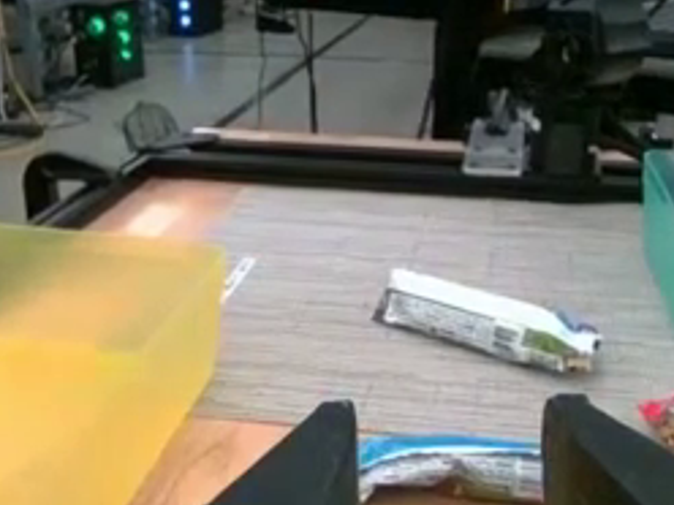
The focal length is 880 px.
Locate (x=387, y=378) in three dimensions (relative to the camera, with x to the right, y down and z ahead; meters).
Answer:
(0.027, 0.067, 0.468)

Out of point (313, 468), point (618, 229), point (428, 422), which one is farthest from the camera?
point (618, 229)

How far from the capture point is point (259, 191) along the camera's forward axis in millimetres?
756

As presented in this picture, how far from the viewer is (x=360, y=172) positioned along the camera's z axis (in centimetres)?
76.8

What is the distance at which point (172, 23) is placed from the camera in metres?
5.83

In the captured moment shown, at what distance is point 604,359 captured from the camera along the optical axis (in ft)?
1.59

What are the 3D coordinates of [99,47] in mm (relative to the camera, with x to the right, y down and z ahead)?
(-1281, -1106, 4809)

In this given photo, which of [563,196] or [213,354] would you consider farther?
[563,196]

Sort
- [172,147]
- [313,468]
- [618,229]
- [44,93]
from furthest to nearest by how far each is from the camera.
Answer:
1. [44,93]
2. [172,147]
3. [618,229]
4. [313,468]

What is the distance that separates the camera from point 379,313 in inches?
21.13

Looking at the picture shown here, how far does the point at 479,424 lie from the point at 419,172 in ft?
1.22

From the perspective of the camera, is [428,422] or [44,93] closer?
[428,422]

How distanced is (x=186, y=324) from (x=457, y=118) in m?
0.80

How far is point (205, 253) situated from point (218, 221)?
23.8 cm

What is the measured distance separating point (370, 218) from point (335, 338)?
197 millimetres

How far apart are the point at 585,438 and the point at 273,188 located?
0.68 meters

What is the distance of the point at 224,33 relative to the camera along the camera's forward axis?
19.423 ft

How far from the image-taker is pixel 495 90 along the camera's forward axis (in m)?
1.07

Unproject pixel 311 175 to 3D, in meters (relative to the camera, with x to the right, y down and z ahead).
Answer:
(-0.022, -0.067, 0.773)

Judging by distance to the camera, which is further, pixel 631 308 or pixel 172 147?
pixel 172 147

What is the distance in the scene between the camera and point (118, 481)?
14.10 inches

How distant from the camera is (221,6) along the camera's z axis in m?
5.96

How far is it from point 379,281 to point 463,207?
0.529ft
